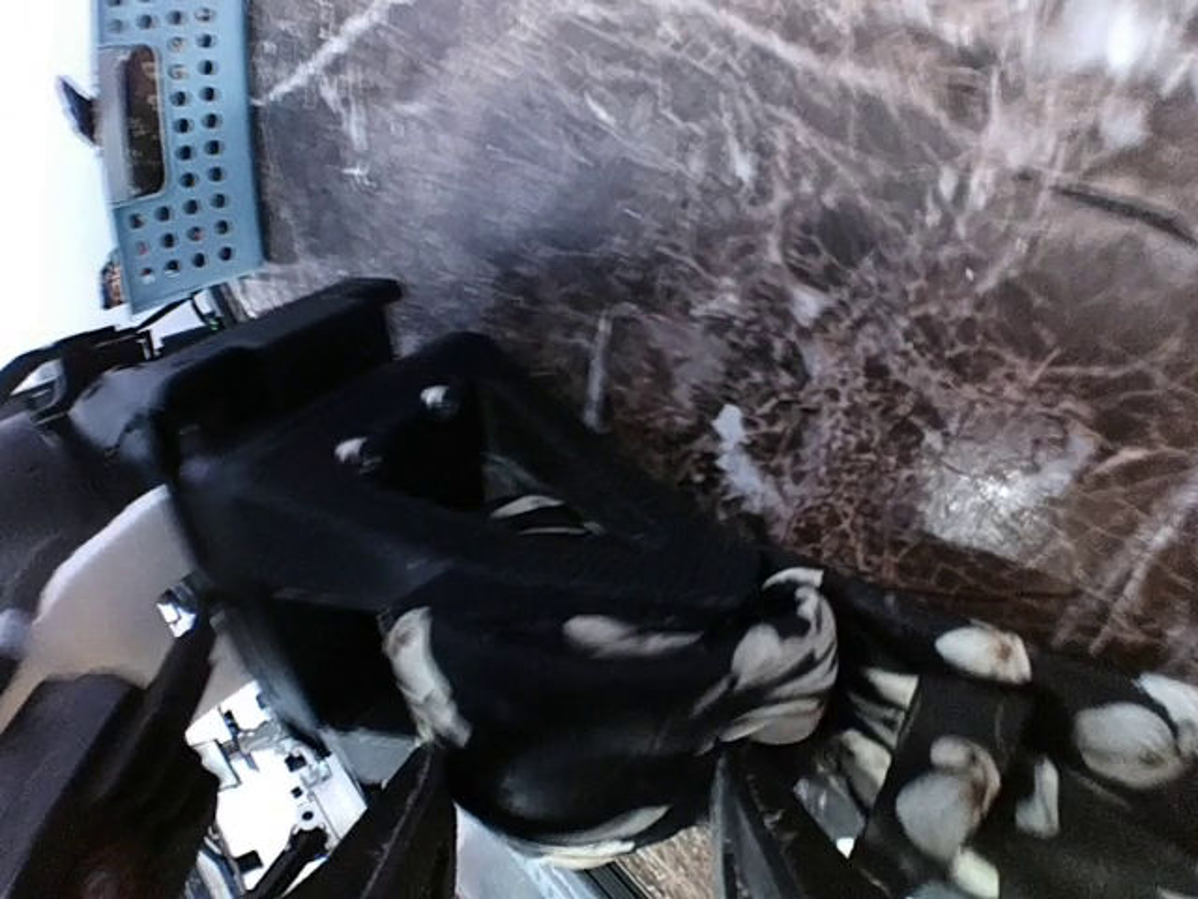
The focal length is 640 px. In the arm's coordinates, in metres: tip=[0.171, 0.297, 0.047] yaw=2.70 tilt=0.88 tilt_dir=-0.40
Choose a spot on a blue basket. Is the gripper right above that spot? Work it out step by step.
Blue basket: pixel (189, 235)
Going straight down, the gripper lands at: (584, 776)
Error right in the picture ≈ -0.322 m
Error up in the picture ≈ 0.063 m
Picture right, in the arm's axes = (cos(yaw), sin(yaw)) = (cos(2.70), sin(2.70)) = (-0.904, 0.427)
Picture up, in the arm's axes = (-sin(yaw), cos(yaw)) = (-0.427, -0.904)
Move = error right × picture right + error up × picture up = -0.322 × (-0.904, 0.427) + 0.063 × (-0.427, -0.904) = (0.264, -0.194) m
New position = tip + move = (0.171, 0.297) + (0.264, -0.194) = (0.435, 0.103) m
Length of the move = √(0.264² + (-0.194)²) = 0.328 m
Lined up (within 0.02 m)? 0.328 ≥ 0.02, so no
